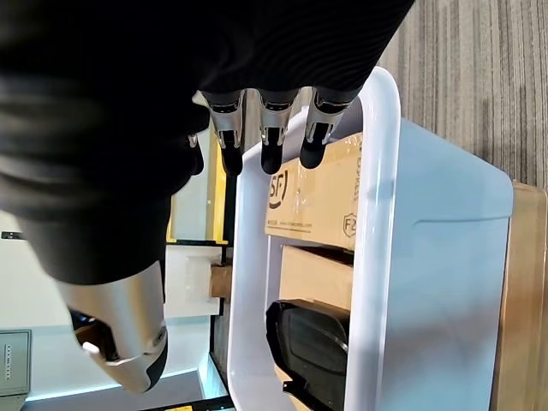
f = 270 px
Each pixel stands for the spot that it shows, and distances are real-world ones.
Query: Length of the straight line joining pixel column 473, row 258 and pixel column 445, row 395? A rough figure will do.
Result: 149 millimetres.
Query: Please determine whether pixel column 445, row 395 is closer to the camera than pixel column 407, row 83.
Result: Yes.
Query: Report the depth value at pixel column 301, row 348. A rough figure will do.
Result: 402 millimetres.
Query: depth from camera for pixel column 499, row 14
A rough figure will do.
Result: 479 millimetres.
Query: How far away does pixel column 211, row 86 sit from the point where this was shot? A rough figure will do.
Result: 85 millimetres.
